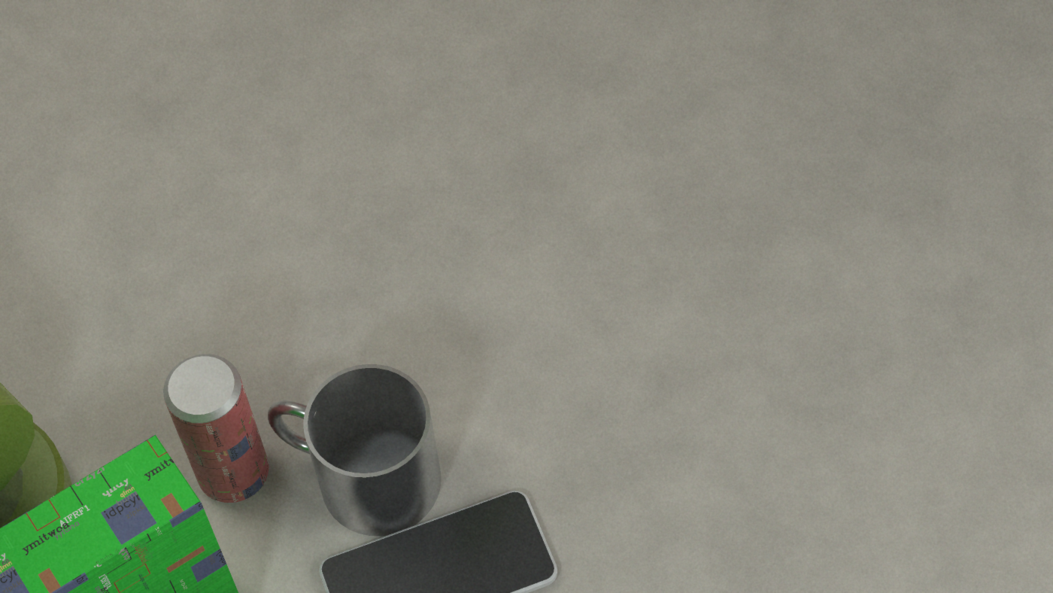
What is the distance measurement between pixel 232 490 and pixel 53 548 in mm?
233

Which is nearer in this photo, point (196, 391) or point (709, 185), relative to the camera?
point (196, 391)

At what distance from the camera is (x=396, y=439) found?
4.925ft

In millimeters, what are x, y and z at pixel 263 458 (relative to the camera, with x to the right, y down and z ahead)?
(-189, 117, 1472)

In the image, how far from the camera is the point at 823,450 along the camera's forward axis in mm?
1487

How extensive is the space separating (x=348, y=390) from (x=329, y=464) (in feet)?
0.247

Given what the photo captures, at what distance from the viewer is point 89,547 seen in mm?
1243

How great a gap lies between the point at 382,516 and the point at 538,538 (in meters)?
0.112

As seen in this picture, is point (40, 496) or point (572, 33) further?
point (572, 33)

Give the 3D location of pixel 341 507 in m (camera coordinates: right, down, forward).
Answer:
(-0.131, 0.149, 1.441)

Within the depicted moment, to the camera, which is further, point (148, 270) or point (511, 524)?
point (148, 270)

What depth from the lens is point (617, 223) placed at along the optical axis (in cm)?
159.5

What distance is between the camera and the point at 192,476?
1497 millimetres

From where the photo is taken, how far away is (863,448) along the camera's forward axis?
4.877ft

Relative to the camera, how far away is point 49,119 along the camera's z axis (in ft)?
5.480

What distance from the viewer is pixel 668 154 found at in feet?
5.338

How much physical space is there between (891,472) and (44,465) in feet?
1.998
